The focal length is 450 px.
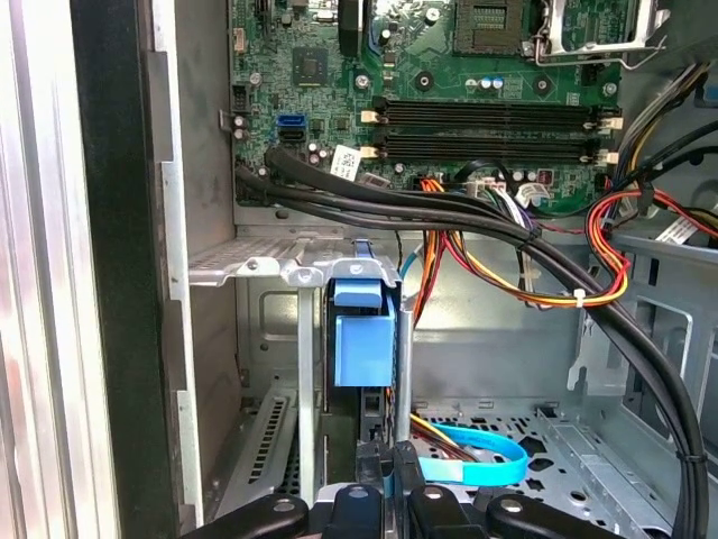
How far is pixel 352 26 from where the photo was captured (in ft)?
0.683

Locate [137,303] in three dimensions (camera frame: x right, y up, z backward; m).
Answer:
(-0.070, -0.009, -0.139)

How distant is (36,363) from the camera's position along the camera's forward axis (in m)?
0.143

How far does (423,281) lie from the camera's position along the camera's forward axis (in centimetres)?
24.1

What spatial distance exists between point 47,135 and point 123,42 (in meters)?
0.036

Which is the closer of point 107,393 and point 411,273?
point 107,393

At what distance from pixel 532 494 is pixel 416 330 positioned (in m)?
0.126

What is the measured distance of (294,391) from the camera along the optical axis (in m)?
0.320

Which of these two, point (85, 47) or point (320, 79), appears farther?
point (320, 79)

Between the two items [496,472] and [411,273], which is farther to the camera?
[411,273]

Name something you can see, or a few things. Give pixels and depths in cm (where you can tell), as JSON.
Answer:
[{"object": "disk", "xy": [366, 335], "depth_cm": 16.0}, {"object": "metal drive cage", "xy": [252, 268], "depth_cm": 15.5}, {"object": "light blue data cable", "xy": [494, 473]}]

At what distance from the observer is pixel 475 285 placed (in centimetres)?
32.0

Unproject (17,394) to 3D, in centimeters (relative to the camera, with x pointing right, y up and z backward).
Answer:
(-11.3, -4.0, -14.5)

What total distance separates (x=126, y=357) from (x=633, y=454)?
0.283 m

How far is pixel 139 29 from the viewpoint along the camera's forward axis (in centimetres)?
12.5

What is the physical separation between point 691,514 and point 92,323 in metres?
0.257

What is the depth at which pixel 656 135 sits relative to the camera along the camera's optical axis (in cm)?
28.9

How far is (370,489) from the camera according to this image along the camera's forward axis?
0.111m
